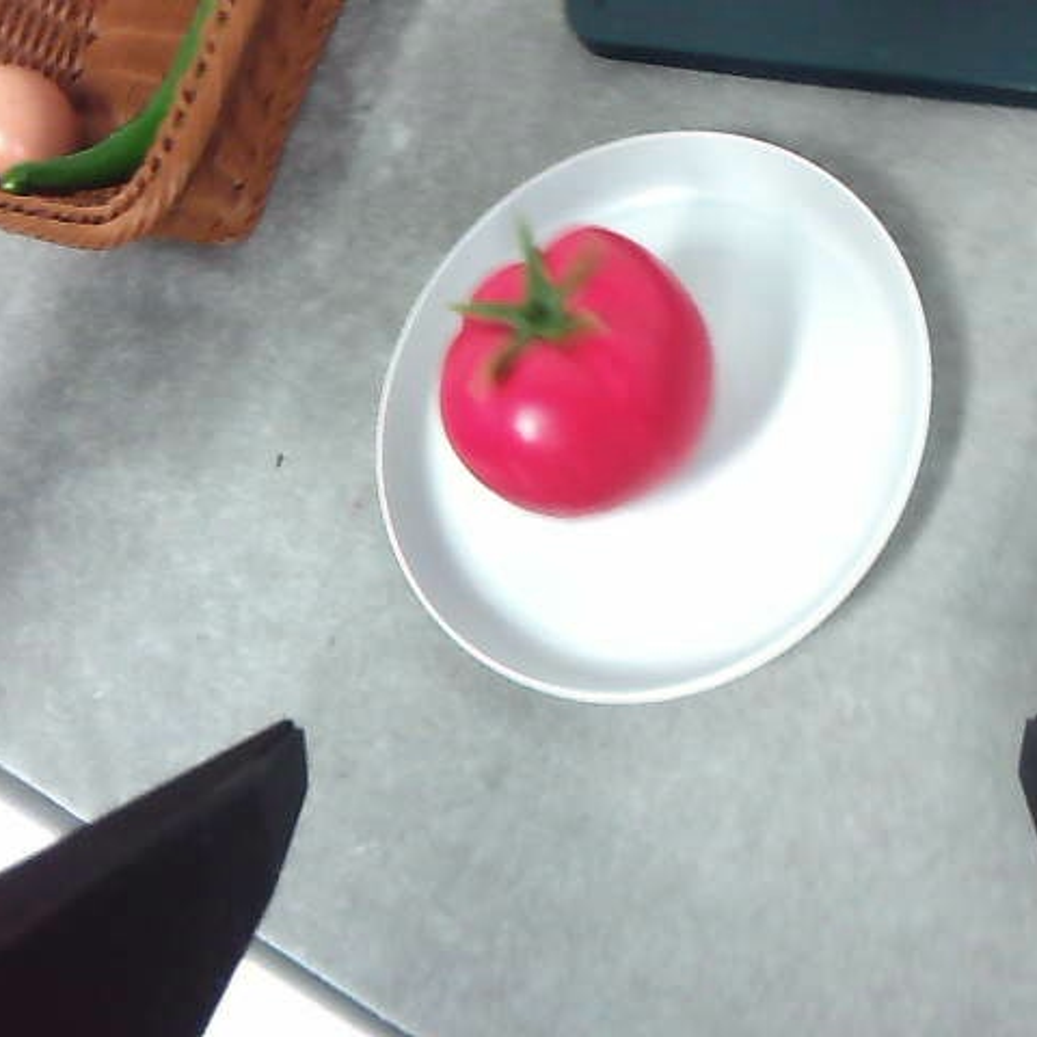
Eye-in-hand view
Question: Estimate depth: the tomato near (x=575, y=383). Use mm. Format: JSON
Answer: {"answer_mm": 252}

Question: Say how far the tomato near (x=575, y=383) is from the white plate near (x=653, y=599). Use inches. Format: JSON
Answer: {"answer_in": 3.3}

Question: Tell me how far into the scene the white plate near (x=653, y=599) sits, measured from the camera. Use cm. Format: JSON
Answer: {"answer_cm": 30.5}

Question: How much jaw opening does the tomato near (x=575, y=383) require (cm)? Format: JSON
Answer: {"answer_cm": 7.4}

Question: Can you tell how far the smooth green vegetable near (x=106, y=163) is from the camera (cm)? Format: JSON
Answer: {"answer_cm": 38.1}

